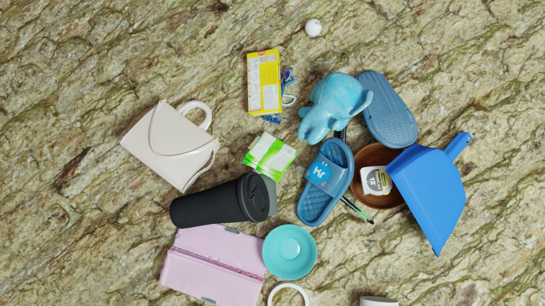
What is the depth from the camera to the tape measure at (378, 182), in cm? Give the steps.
Edges: (361, 181), (392, 181)
Actual size across the line of sight ≈ 6.6 cm
Size in pixels = 392 - 361 = 31 px
Focal length ≈ 390 px
Depth = focal length × actual size / size in pixels = 390 × 6.6 / 31 = 83.0 cm
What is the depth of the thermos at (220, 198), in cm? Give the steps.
Edges: (169, 206), (269, 198)
Actual size across the line of sight ≈ 21.7 cm
Size in pixels = √((269 - 169)² + (206 - 198)²) = 100 px
Depth = focal length × actual size / size in pixels = 390 × 21.7 / 100 = 84.6 cm
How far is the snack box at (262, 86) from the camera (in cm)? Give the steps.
Edges: (261, 50), (264, 115)
Actual size across the line of sight ≈ 15.0 cm
Size in pixels = √((264 - 261)² + (115 - 50)²) = 65 px
Depth = focal length × actual size / size in pixels = 390 × 15.0 / 65 = 90.0 cm
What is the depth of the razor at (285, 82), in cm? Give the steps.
Edges: (292, 67), (269, 121)
Actual size across the line of sight ≈ 13.9 cm
Size in pixels = √((292 - 269)² + (121 - 67)²) = 59 px
Depth = focal length × actual size / size in pixels = 390 × 13.9 / 59 = 91.9 cm
